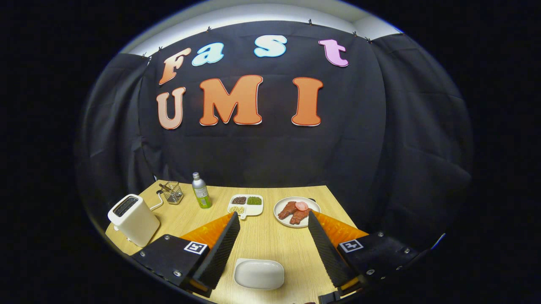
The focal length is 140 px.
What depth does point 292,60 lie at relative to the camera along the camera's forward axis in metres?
0.557

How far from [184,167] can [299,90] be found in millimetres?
928

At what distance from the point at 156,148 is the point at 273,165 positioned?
992mm

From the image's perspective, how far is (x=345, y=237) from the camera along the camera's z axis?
81mm

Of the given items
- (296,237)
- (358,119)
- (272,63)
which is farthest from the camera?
(358,119)

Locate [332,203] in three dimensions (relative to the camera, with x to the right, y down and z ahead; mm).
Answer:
(278, 252, 587)

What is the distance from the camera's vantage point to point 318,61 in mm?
556

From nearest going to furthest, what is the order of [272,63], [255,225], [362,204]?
[255,225]
[272,63]
[362,204]

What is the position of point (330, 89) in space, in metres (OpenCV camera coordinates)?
(0.301, -0.419, 0.610)

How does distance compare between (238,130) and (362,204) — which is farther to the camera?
(362,204)

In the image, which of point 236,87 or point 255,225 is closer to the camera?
point 255,225

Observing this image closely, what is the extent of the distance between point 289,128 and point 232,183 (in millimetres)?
518

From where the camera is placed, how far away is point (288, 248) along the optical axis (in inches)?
14.00

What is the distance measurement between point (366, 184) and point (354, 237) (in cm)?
87.6

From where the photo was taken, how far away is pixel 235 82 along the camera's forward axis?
0.607 metres

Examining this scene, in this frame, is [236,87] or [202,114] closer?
[236,87]

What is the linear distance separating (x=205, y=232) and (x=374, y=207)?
1036 millimetres

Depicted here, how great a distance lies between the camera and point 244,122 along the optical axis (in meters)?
0.693

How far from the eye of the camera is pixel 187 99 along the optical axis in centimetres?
64.8

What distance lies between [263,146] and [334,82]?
0.574 metres

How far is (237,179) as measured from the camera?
824 millimetres

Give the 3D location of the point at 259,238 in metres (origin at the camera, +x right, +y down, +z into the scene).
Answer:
(-0.052, 0.321, 0.402)

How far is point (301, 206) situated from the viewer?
532 mm
